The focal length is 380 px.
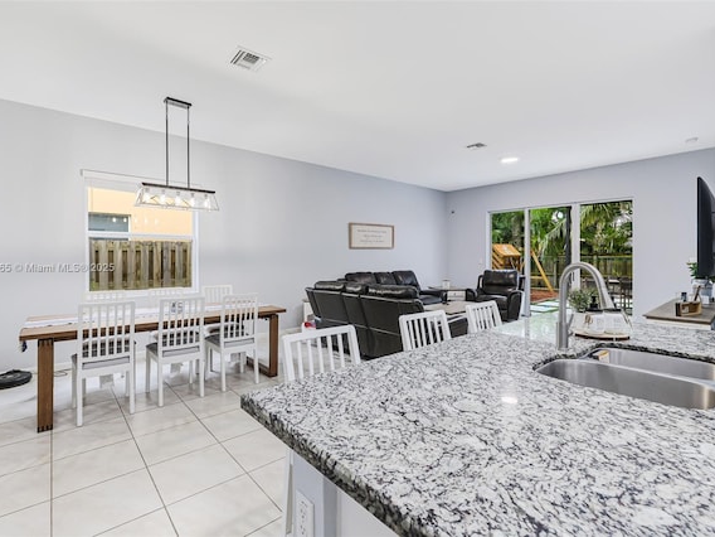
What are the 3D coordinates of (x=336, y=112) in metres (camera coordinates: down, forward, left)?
(-1.61, 3.89, 0.22)

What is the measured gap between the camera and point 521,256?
7419 millimetres

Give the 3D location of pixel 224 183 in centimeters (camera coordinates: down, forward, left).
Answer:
(-115, 506, 180)

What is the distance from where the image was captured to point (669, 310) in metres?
3.34

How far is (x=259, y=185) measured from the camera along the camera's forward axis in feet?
17.7

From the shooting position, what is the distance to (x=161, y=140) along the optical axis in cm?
453

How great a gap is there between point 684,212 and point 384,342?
4762 mm

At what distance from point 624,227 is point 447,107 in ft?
13.8

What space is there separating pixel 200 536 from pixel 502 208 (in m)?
7.25

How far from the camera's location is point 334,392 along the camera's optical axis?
1026 mm

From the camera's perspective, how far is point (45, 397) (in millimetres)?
2621

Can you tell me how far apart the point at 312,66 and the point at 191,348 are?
257cm

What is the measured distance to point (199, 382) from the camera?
3469 millimetres

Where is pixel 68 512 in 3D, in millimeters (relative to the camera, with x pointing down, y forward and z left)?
(1181, 1815, 1403)

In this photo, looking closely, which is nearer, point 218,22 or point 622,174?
point 218,22

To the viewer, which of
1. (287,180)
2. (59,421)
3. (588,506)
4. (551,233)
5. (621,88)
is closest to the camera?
(588,506)

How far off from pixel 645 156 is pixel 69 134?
294 inches

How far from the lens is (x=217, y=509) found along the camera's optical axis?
1.85 meters

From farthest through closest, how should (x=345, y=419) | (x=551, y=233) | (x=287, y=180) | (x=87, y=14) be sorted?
(x=551, y=233), (x=287, y=180), (x=87, y=14), (x=345, y=419)

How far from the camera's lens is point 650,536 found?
0.49m

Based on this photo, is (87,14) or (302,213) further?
(302,213)

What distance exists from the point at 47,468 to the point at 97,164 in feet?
10.5

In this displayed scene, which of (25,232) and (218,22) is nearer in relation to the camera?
(218,22)
